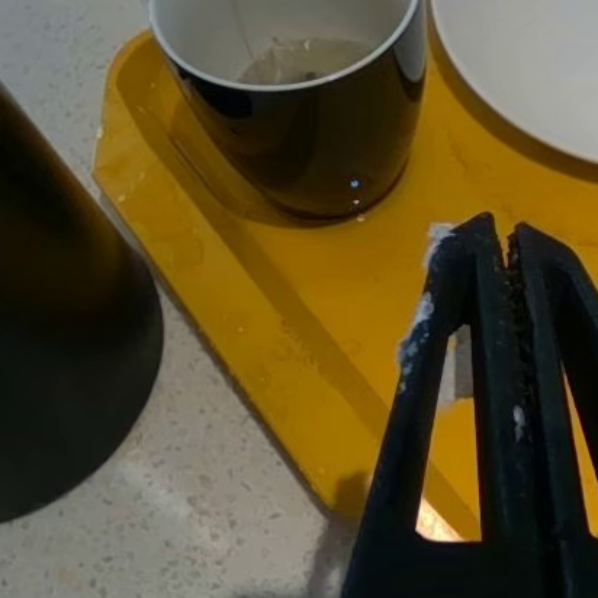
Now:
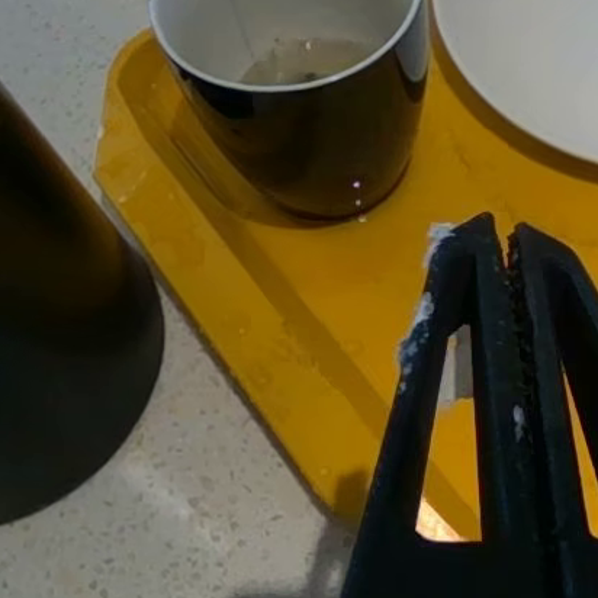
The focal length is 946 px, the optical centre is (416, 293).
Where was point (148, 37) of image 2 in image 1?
[147, 37]
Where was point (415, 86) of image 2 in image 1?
[414, 85]
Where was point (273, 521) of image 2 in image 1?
[271, 520]
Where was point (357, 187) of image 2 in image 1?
[356, 187]
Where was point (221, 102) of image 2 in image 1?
[220, 101]
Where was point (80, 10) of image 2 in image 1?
[79, 11]
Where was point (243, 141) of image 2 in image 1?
[241, 140]
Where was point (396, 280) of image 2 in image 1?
[396, 280]
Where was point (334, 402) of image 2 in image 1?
[333, 402]
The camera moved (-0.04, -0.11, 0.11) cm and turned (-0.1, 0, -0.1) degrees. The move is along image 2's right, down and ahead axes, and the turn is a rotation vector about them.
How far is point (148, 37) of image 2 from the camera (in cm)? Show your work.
In image 1: (147, 37)
Lens distortion: small
Without the rotation = (147, 37) rotated by (0.1, 0, 0.1) degrees = (147, 35)
Disparity in y = 35 - 37 = -2 px, too small to triangulate
Estimated depth: about 41.1 cm
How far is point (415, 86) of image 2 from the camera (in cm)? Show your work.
In image 1: (414, 85)
Lens distortion: small
Without the rotation = (414, 85) rotated by (0.1, 0, 0.1) degrees = (414, 83)
Disparity in y = 83 - 86 = -3 px, too small to triangulate
Estimated depth: about 33.0 cm
